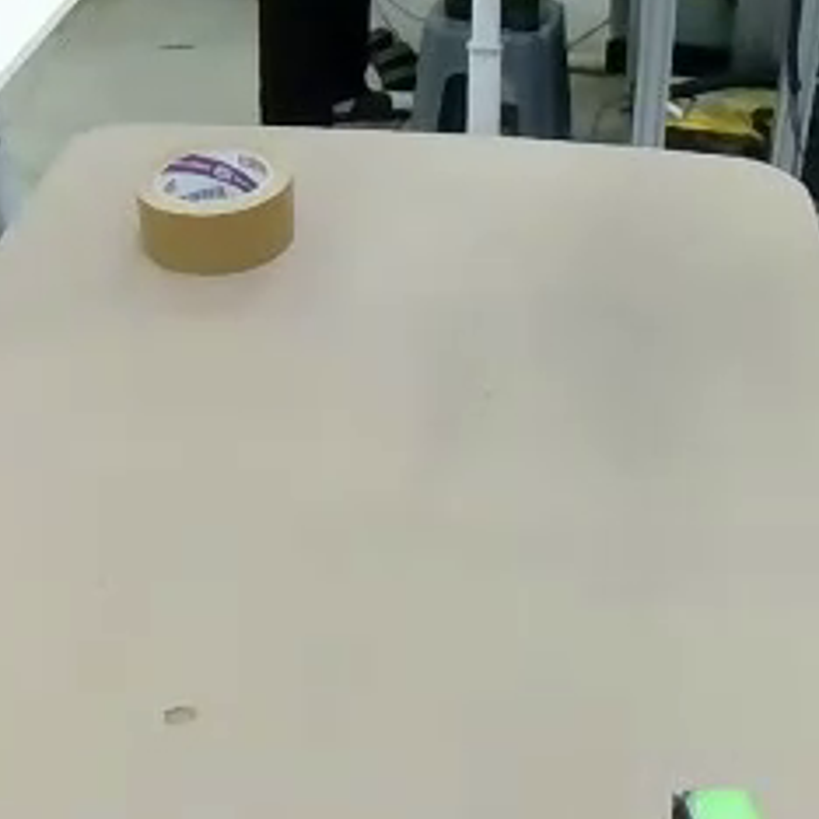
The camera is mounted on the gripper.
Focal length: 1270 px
1. Hooking the tape roll and towing it leftward across the picture would take it which way, toward the centre or away from the centre?
[A] toward the centre [B] away from the centre
B
2. Where, left or right, would the tape roll be in a top-bottom flipped copy of the picture?
[A] left [B] right
A
